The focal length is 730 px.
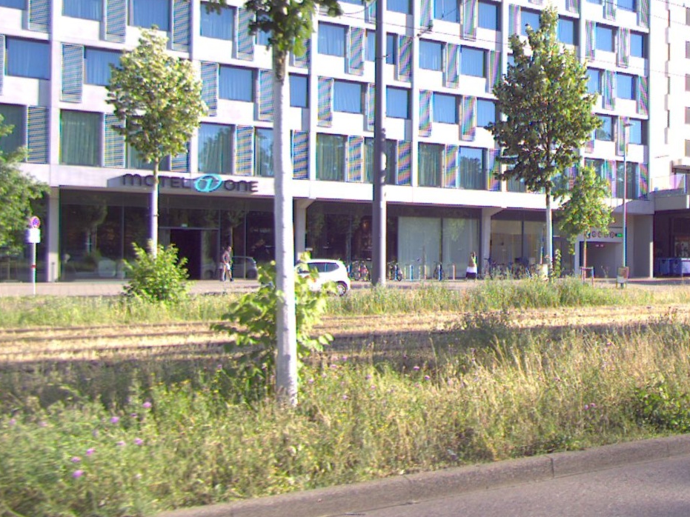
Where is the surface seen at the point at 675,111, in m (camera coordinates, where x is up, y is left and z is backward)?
(12.17, -28.20, -58.54)

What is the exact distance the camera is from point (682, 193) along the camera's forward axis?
142 feet

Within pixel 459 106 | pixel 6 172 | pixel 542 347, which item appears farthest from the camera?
pixel 459 106

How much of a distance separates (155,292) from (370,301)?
4386mm

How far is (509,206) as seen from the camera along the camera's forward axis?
148 ft

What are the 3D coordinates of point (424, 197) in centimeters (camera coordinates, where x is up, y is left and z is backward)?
(335, -461, -4173)

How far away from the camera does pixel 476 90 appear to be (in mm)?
41626

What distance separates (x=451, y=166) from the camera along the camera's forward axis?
4144 centimetres

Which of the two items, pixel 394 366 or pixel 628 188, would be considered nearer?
pixel 394 366

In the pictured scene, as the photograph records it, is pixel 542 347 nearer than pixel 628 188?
Yes

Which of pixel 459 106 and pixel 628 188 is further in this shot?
pixel 628 188

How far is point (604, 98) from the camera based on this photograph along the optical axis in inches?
1777

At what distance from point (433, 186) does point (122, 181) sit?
15.7 m

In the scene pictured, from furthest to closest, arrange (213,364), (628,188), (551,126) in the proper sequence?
(628,188) → (551,126) → (213,364)

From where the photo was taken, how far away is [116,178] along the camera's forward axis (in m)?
35.6

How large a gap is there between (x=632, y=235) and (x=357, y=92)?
21758 mm

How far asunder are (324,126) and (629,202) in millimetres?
20901

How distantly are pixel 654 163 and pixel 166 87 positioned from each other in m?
48.8

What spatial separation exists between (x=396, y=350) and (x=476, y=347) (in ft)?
3.25

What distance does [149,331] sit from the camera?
11446 mm

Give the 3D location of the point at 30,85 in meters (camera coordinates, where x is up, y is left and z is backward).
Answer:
(7.24, 13.30, -34.63)

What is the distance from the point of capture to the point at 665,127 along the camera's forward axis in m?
58.1

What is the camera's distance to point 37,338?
35.2 ft
